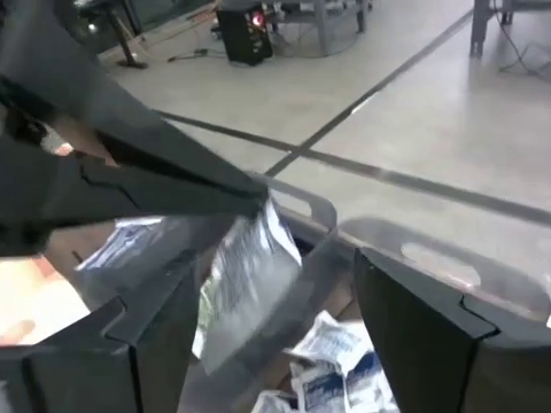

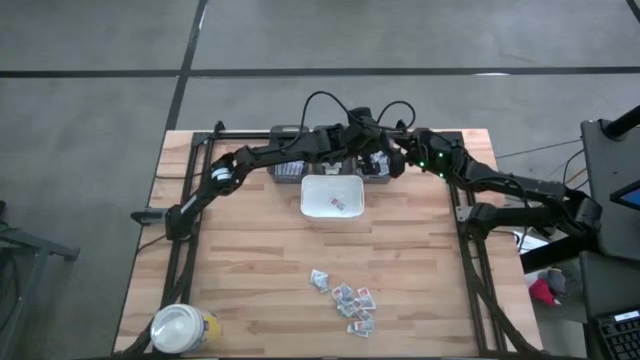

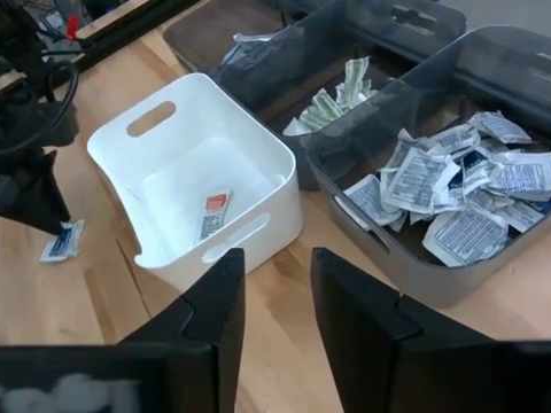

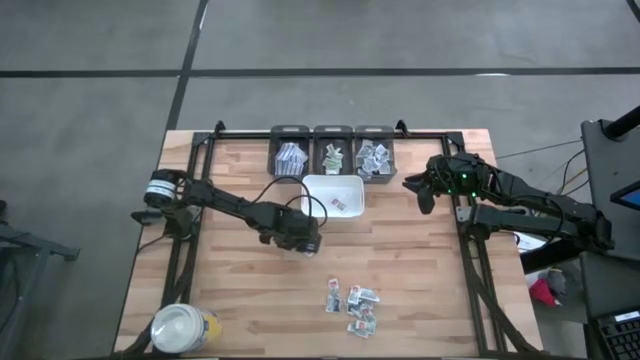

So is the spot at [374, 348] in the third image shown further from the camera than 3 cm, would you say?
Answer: Yep
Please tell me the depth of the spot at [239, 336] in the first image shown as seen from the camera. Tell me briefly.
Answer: 9.3 cm, roughly.
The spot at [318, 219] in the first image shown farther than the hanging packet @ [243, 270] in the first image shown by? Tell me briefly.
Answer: The gap is 23.8 cm.
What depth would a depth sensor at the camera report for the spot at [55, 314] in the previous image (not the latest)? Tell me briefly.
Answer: 34.2 cm from the camera.
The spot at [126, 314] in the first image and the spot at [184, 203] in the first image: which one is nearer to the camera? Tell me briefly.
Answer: The spot at [126, 314] in the first image sits closer.
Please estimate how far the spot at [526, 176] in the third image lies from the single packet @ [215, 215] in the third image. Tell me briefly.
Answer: ~25.2 cm
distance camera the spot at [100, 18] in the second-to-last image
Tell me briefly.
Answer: About 70.7 cm from the camera.
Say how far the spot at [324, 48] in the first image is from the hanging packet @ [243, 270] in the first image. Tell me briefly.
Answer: Roughly 343.0 cm.
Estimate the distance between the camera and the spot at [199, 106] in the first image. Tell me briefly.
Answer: Close to 301.3 cm.
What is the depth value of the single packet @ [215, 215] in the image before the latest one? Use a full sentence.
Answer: The camera is 35.6 cm from the single packet @ [215, 215] in the image before the latest one.
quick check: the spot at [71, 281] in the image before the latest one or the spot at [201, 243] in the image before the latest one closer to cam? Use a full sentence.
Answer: The spot at [201, 243] in the image before the latest one is in front.
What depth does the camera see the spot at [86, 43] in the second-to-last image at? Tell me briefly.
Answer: 64.2 cm from the camera.
